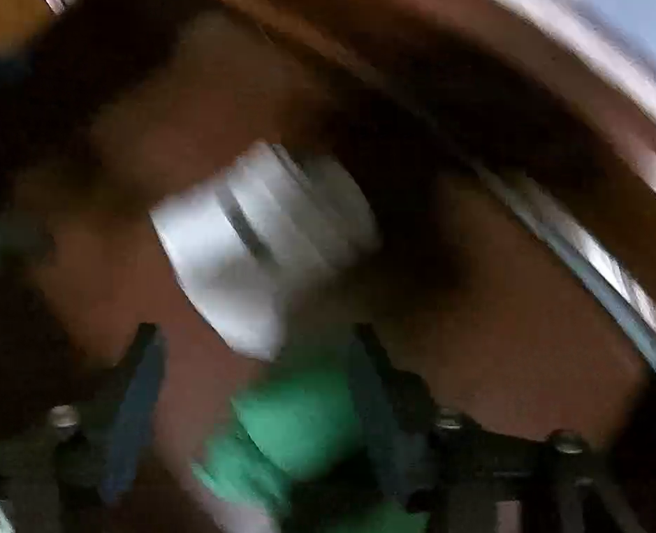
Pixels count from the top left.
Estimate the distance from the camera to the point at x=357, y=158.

197 mm

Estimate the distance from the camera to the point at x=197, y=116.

206 mm

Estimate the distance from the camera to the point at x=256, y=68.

214 mm

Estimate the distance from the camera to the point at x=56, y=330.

173 mm

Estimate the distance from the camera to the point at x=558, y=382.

165 mm

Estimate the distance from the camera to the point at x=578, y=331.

170 mm

